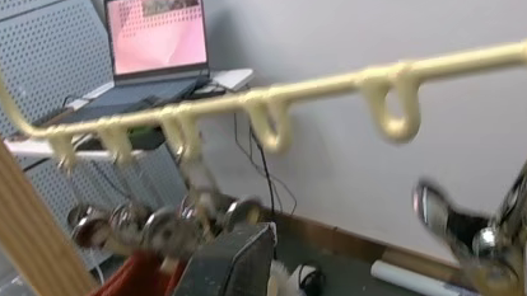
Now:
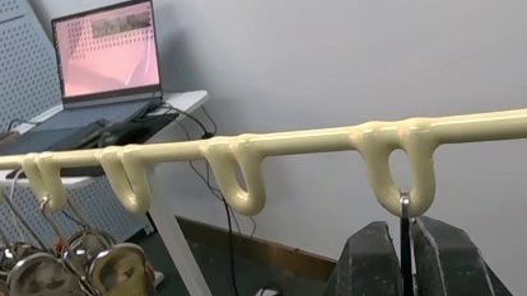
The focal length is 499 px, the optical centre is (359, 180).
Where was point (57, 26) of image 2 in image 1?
[109, 5]
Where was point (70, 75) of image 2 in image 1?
[121, 53]
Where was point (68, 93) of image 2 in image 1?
[118, 70]
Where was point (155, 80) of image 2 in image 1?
[203, 58]
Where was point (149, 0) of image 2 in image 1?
out of view
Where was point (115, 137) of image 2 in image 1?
hidden
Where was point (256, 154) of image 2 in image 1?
moved
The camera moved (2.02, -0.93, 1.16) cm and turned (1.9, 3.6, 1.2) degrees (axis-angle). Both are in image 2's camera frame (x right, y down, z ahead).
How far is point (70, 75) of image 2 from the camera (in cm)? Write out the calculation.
In image 1: (121, 53)
Lens distortion: small
With the camera's turn undone = (121, 53) rotated by (-1.9, -3.6, -1.2) degrees = (81, 72)
Disparity in x = 81 - 70 = 11 px
Pixels from centre = 81 - 359 = -278 px
Depth = (focal length * move right - pixels from centre * move ahead) / disparity = (499 * 2.02 - (-278) * 1.16) / 11 = (1007.98 - (-322.48)) / 11 = 1330.46 / 11 = 121.0 cm
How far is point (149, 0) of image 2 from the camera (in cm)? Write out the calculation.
In image 1: out of view, so can't triangulate
Depth: about 107.3 cm
